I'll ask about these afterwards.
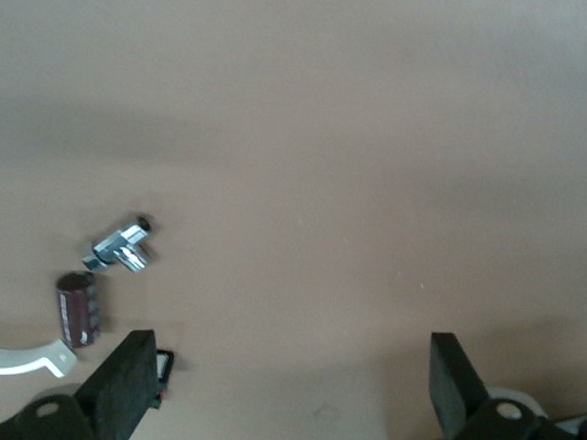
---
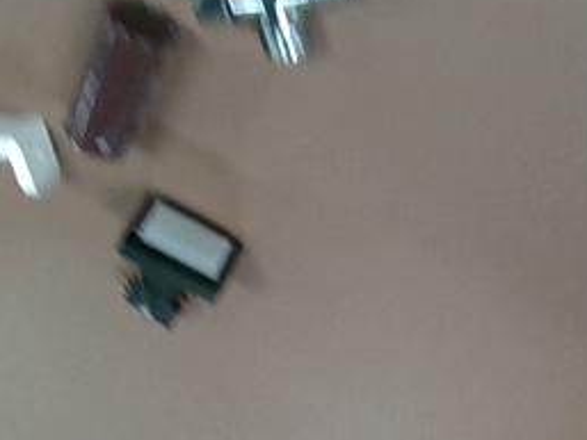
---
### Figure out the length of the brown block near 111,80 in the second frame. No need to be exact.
Around 0.06 m long.

